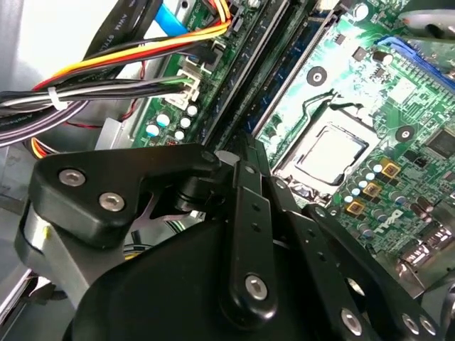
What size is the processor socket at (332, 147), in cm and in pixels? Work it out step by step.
Real size ≈ 5.4 cm
Endpoints: (306, 185), (353, 117)
Size in the image = √((353 - 306)² + (185 - 117)²) = 83 px
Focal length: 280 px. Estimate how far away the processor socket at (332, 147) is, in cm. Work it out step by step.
Distance from the camera = focal length × real size / size in the image = 280 × 5.4 / 83 = 18.2 cm
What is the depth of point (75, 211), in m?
0.067
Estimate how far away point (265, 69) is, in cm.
15.8
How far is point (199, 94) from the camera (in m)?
0.162
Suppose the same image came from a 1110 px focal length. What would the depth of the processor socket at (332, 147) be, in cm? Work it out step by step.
Distance from the camera = focal length × real size / size in the image = 1110 × 5.4 / 83 = 72.2 cm
